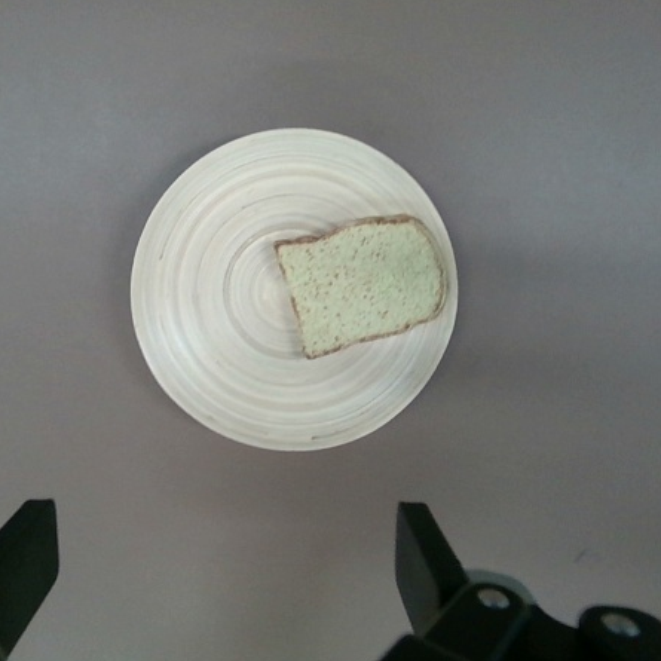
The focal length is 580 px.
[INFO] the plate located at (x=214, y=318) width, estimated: 29.8 centimeters.
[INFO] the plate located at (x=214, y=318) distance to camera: 56.1 centimeters.
